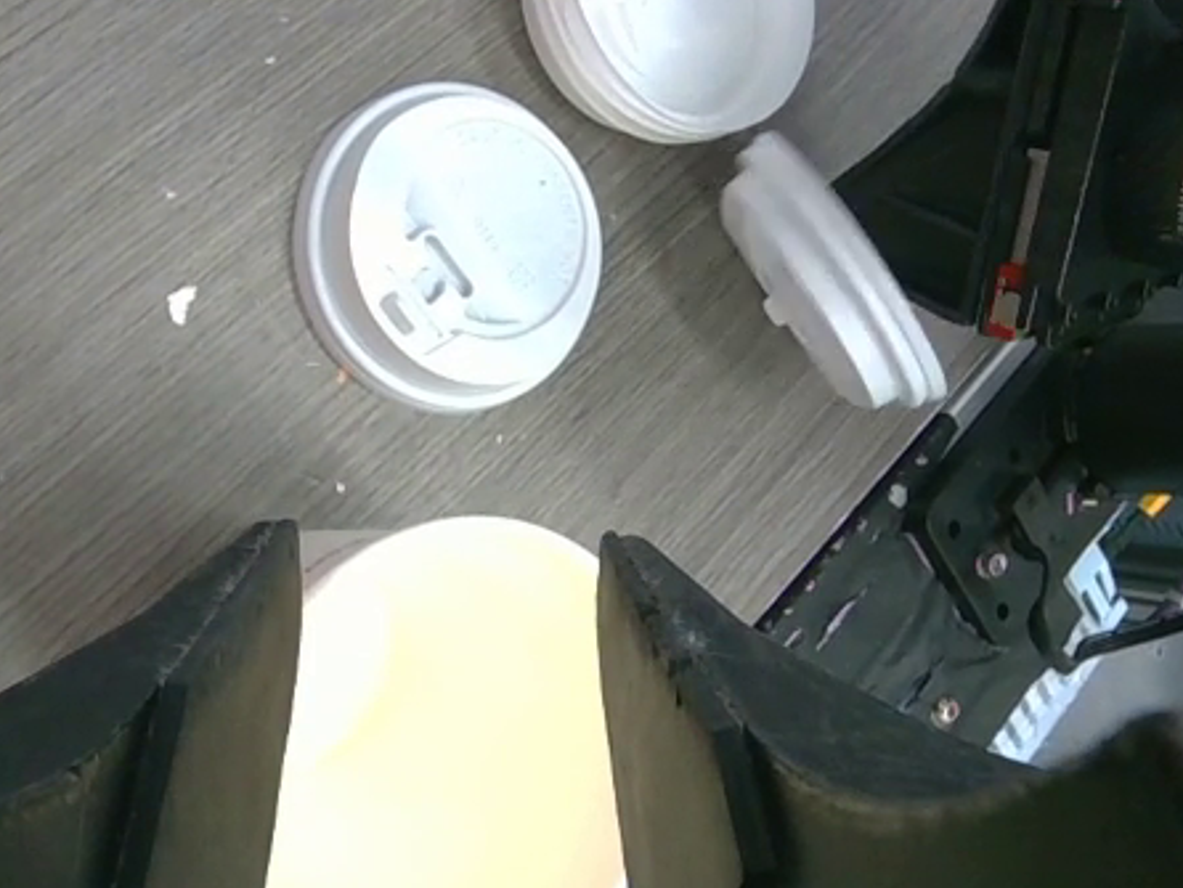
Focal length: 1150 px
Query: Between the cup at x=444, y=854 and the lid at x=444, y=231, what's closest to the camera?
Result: The cup, I think.
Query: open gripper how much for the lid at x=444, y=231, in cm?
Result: roughly 8.4 cm
